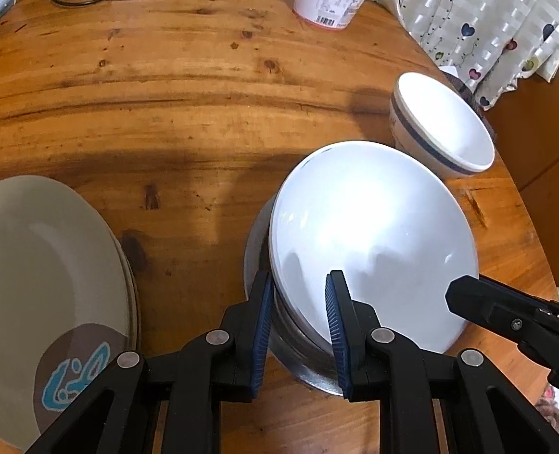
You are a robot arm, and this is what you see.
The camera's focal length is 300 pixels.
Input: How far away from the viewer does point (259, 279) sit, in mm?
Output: 111 mm
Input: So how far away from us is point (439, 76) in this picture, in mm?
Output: 389 mm
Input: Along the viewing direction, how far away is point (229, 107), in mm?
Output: 229 mm
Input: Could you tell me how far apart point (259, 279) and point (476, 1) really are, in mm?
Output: 952 mm
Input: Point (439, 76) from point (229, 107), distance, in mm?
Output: 374 mm
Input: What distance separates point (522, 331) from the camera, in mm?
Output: 85 mm
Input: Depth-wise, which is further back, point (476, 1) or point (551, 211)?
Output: point (551, 211)
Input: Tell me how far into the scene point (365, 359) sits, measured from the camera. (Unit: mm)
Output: 73 mm
